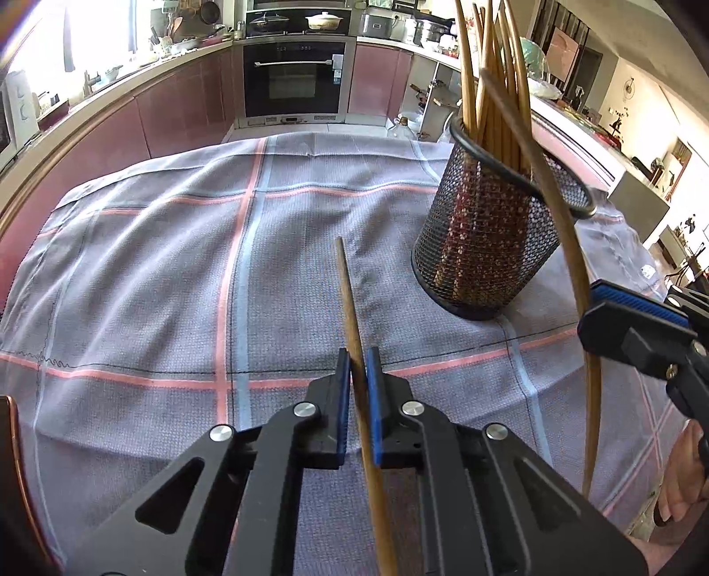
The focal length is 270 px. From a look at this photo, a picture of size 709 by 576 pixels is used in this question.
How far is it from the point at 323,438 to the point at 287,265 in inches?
4.54

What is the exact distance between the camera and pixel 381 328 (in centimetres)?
15.0

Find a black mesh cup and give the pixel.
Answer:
(488, 231)

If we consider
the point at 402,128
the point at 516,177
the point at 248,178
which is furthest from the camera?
the point at 402,128

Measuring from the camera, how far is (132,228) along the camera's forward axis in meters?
0.161

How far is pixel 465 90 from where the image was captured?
11.0 cm

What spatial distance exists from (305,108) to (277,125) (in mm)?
267

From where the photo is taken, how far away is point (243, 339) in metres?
0.132

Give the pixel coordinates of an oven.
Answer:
(295, 80)

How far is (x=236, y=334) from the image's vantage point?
133mm

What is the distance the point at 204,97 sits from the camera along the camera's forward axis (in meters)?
1.058

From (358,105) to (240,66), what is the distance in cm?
99.8

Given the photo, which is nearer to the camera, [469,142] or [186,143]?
[469,142]

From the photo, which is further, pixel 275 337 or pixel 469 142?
pixel 275 337

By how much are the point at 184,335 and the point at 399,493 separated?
138 millimetres

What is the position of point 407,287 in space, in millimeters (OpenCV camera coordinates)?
(32, 0, 169)

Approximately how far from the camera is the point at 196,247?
16.2 cm

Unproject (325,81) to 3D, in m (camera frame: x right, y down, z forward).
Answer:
(-0.239, -1.559, 1.635)

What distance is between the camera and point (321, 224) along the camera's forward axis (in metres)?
0.189
